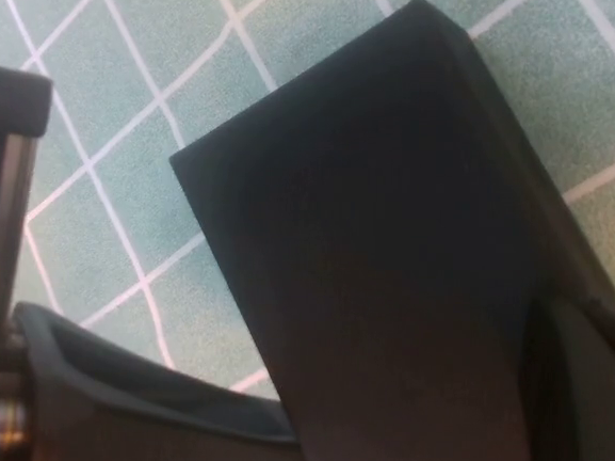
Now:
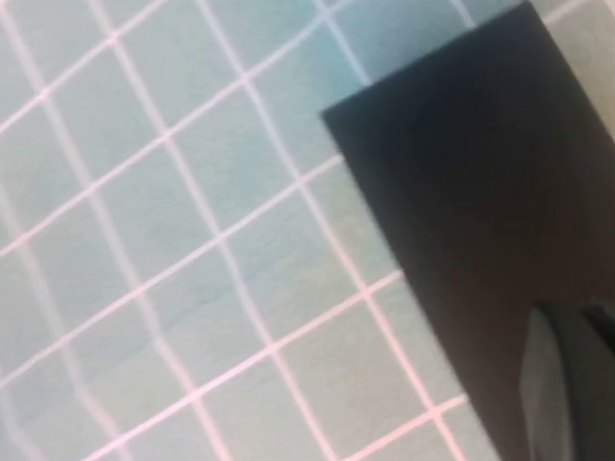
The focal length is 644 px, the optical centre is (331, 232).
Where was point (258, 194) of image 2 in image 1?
[175, 233]
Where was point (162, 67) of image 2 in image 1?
[81, 88]
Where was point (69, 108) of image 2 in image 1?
hidden
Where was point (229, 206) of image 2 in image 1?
[148, 245]
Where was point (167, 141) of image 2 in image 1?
[90, 171]
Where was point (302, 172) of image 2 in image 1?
hidden
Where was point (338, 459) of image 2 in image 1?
out of view
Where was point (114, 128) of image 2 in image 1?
[42, 156]
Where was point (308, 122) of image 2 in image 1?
hidden
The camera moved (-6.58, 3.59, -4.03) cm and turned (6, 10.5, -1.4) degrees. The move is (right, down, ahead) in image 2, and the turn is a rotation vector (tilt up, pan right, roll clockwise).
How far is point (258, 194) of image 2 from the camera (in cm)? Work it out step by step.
Same point in image 1: (175, 233)
Lens distortion: small
Without the rotation = (175, 233) rotated by (-6, -10.5, 1.4) degrees = (40, 298)
Shift in x = 40 - 258 = -218 px
Pixels from centre = 40 - 331 = -291 px
Depth = (focal length · move right - pixels from centre · move ahead) / shift = (644 · (-6.58) - (-291) · (-4.03)) / (-218) = (-4237.52 - 1172.73) / (-218) = -5410.25 / (-218) = 24.8 cm
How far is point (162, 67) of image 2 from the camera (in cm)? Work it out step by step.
Same point in image 1: (81, 88)
Lens distortion: small
Without the rotation = (81, 88) rotated by (-6, -10.5, 1.4) degrees = (-57, 140)
Shift in x = -57 - 162 = -219 px
Pixels from centre = -57 - 331 = -388 px
Depth = (focal length · move right - pixels from centre · move ahead) / shift = (644 · (-6.58) - (-388) · (-4.03)) / (-219) = (-4237.52 - 1563.64) / (-219) = -5801.16 / (-219) = 26.5 cm
